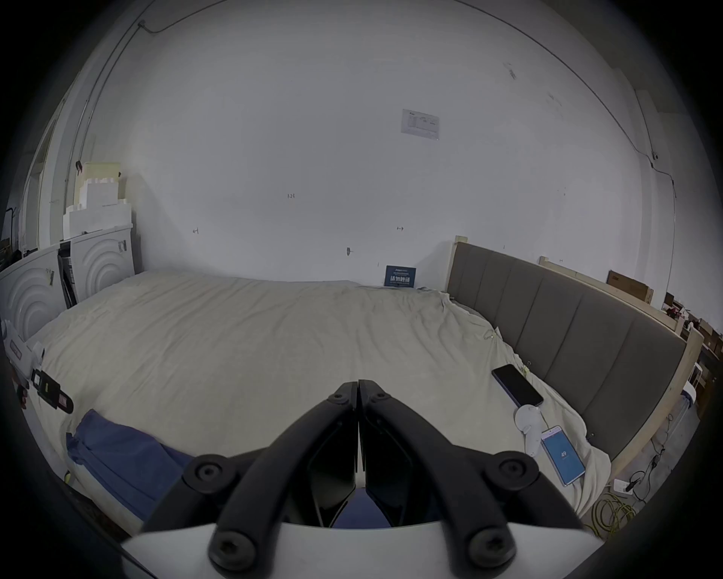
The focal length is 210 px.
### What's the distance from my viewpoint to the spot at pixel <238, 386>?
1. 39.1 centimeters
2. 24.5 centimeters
1. 39.1 centimeters

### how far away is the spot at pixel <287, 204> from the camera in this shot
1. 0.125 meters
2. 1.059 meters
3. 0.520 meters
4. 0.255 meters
2. 1.059 meters

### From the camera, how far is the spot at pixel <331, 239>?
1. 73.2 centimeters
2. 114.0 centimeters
2. 114.0 centimeters

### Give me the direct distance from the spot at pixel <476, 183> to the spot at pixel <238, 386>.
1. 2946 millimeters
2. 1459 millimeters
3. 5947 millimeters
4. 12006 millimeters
2. 1459 millimeters

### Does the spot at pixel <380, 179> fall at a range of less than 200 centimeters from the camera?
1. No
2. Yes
2. Yes

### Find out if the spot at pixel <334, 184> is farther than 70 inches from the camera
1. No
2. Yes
1. No

